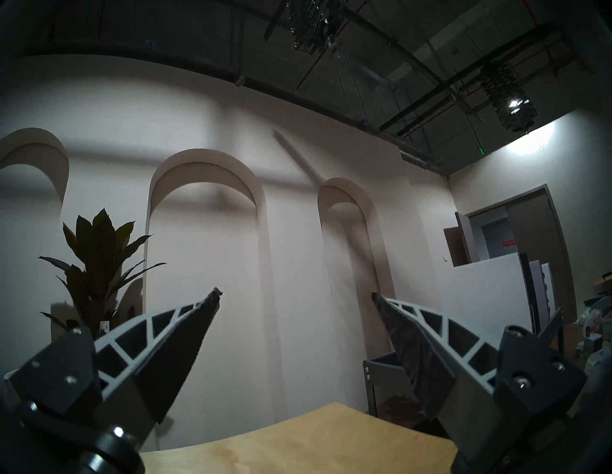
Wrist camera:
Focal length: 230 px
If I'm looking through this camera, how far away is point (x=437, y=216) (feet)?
Roughly 11.9 feet.
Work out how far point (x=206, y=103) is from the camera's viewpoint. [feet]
Roughly 5.8 feet.
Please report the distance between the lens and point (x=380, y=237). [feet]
Roughly 7.9 feet.
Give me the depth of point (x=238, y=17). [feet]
Roughly 8.0 feet.
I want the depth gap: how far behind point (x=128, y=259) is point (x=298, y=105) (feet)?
Roughly 4.0 feet.
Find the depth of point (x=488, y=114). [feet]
Roughly 15.3 feet.
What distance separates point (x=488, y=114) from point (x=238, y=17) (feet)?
Roughly 18.6 feet.
